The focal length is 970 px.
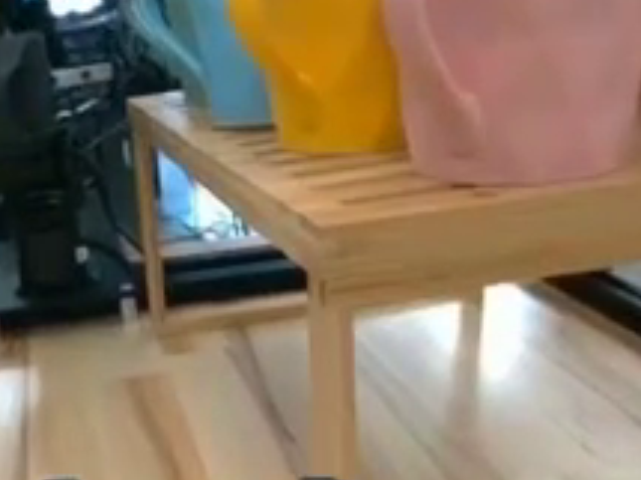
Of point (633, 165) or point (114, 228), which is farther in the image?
point (114, 228)

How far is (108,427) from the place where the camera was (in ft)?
1.814

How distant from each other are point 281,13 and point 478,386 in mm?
285

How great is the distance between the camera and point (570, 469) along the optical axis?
1.623 ft

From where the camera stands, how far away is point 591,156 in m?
0.341

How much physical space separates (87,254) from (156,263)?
105mm

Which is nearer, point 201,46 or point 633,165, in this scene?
point 633,165

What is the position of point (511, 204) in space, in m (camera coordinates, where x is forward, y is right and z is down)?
(0.318, 0.056, -0.010)

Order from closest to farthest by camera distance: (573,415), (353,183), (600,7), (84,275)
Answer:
(600,7), (353,183), (573,415), (84,275)

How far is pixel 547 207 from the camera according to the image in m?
0.322

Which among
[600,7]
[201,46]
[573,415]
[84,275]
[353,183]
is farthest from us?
[84,275]

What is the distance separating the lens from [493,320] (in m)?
0.695

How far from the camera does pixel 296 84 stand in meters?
0.403

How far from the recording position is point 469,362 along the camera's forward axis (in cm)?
62.6

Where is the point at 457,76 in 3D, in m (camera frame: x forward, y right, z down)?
(0.323, 0.040, -0.050)

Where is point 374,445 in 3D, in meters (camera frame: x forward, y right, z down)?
(0.522, 0.027, 0.109)

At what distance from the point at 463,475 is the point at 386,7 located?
0.262 metres

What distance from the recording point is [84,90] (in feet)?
1.937

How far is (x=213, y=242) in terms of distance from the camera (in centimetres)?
80.5

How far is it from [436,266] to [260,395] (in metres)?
0.300

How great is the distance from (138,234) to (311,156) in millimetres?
370

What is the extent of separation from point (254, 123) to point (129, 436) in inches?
7.61

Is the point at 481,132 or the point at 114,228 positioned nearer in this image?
the point at 481,132
